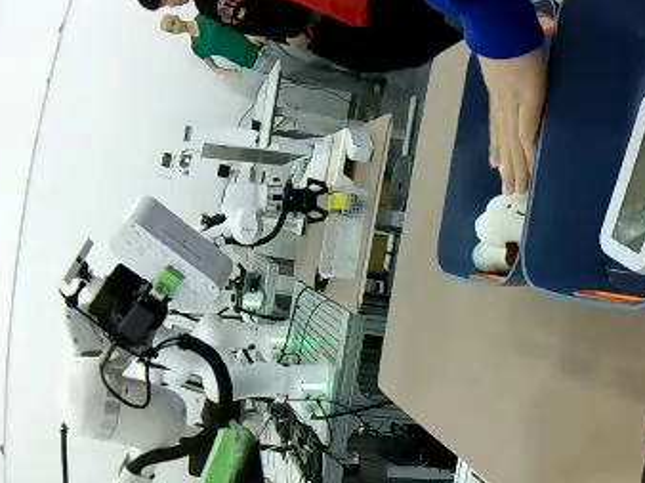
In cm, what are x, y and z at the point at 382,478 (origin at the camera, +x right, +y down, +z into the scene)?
(20.5, 86.9, 244.4)

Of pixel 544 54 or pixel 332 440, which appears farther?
pixel 332 440

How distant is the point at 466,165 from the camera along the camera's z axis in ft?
2.508

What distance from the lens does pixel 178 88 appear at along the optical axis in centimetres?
363.2

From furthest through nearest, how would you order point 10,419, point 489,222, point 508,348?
1. point 10,419
2. point 508,348
3. point 489,222

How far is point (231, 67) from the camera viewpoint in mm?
3701

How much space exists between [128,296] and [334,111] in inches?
141.15

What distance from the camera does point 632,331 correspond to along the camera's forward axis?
21.42 inches

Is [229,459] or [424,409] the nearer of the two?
[229,459]

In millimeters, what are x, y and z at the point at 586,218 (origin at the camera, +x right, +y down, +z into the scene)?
(229, -21, 573)

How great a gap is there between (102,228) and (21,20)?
1.213 m

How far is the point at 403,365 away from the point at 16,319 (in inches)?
117.48

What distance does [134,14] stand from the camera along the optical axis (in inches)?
139.62

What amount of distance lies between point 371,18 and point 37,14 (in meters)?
2.019

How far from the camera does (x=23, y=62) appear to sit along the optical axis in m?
3.416

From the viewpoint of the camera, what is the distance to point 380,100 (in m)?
4.509

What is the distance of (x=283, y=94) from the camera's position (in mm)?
4117

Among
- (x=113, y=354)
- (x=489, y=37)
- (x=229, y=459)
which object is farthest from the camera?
(x=113, y=354)

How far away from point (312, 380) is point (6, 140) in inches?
91.85

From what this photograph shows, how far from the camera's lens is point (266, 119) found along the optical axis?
137.65 inches

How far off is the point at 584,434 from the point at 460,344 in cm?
30.8

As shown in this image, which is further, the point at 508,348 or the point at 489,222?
the point at 508,348

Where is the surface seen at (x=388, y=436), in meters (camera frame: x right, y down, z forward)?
(0.244, 0.755, 2.612)
